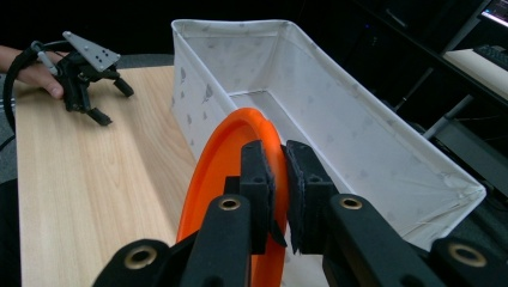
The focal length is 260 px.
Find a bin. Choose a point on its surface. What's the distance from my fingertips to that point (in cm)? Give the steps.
Where the fingertips would meet: pixel (274, 158), depth ≈ 11.2 cm
Bin: pixel (370, 138), depth ≈ 48.2 cm
Forward = object depth - fingertip depth = 48.2 - 11.2 = 37.0 cm
Right of the fingertips ≈ 20.8 cm
Down from the fingertips ≈ -1.6 cm
Straight-line distance = sqrt(forward^2 + right^2 + down^2) = sqrt(37.0^2 + 20.8^2 + (-1.6)^2) = 42.5 cm
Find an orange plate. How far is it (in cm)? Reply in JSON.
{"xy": [211, 173], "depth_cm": 22.2}
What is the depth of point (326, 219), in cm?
7.3
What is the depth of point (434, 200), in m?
0.411
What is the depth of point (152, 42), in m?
1.381
